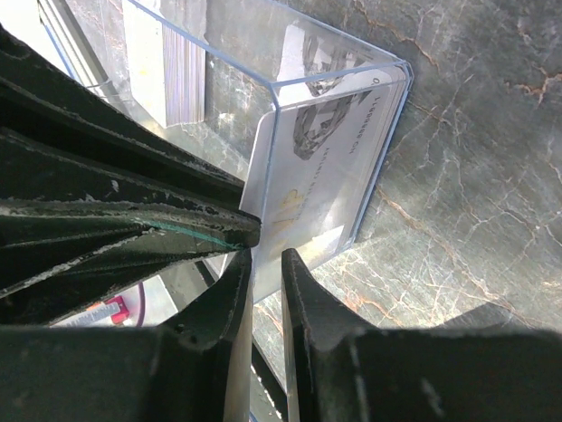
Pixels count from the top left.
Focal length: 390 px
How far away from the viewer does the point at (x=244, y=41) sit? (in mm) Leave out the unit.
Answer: 202
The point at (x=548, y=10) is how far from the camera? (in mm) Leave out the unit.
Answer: 102
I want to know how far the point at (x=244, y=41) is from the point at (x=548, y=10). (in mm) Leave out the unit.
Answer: 138
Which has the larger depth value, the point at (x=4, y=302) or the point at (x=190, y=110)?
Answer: point at (x=190, y=110)
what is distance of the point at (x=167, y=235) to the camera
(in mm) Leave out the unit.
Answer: 109
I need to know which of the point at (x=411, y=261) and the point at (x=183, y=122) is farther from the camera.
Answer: point at (x=183, y=122)
